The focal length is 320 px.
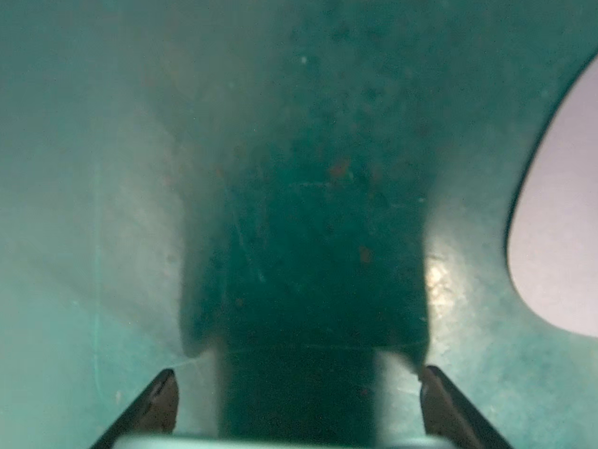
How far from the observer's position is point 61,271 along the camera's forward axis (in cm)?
9.2

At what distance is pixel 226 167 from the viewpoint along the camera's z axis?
0.243 ft

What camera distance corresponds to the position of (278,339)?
100mm

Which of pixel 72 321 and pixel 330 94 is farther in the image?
pixel 72 321

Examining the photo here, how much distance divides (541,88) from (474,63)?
0.048 feet

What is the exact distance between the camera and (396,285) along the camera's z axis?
87 mm

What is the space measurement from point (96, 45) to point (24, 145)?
0.103 ft

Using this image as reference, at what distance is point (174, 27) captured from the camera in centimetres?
6.1

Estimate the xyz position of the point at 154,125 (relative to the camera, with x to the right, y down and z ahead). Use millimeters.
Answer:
(-33, -21, 70)

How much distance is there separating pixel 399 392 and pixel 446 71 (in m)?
0.075

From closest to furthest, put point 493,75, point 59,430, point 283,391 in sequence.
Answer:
1. point 493,75
2. point 283,391
3. point 59,430

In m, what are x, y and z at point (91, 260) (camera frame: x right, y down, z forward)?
(-0.058, 0.009, 0.090)

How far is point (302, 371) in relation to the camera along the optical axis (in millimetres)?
106

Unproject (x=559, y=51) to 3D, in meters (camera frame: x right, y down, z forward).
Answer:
(0.049, -0.031, 0.059)

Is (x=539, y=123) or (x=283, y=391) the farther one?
(x=283, y=391)

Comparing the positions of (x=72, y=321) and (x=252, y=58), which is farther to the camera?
(x=72, y=321)

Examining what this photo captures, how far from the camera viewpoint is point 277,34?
60mm

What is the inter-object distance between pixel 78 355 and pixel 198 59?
0.102 meters

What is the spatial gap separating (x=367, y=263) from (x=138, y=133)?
6.3 centimetres

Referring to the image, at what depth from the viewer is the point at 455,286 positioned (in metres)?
0.086

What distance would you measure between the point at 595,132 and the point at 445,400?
0.212 ft

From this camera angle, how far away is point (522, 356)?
9.8 cm

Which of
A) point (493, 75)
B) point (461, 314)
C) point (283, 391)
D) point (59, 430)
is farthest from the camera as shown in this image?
point (59, 430)
